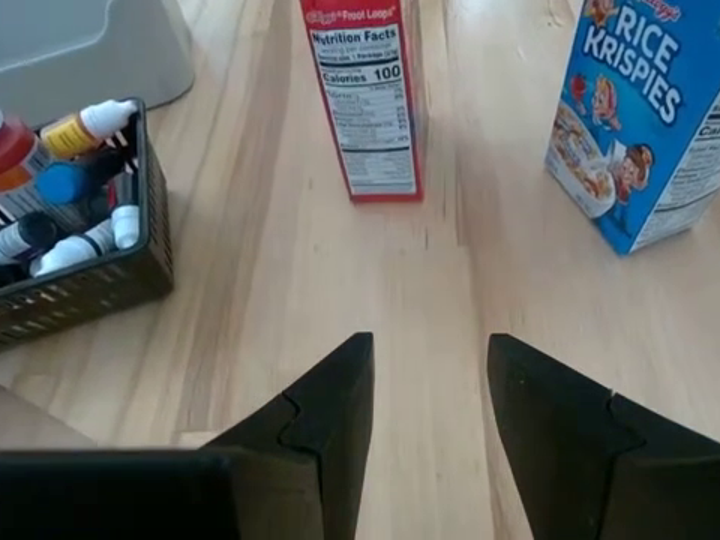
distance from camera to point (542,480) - 7.6 cm
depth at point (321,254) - 26.2 cm
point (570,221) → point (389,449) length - 14.8 cm
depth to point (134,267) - 23.2 cm
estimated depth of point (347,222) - 27.1 cm
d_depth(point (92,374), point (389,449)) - 4.4 cm
